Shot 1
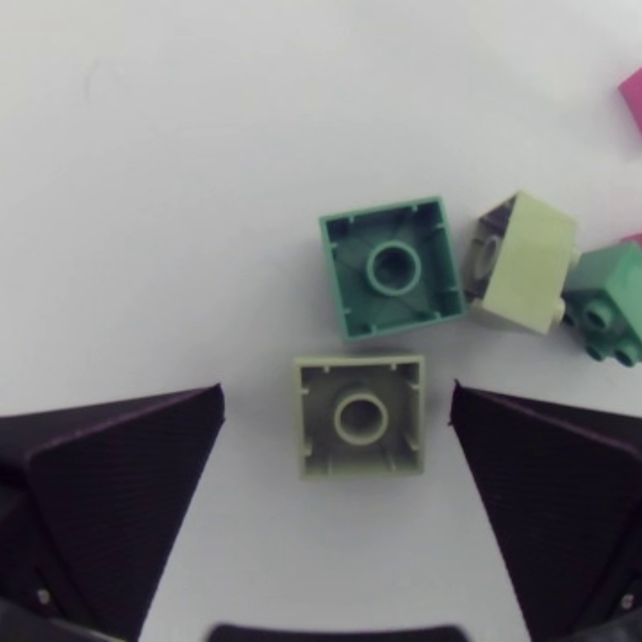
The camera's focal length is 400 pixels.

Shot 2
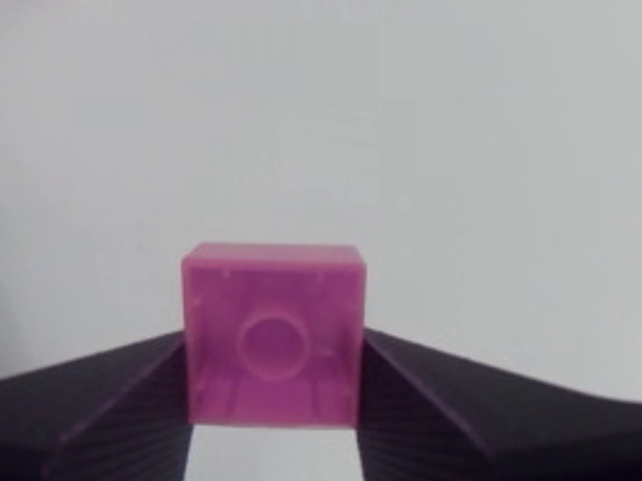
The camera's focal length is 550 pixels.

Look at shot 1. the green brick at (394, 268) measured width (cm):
3.0
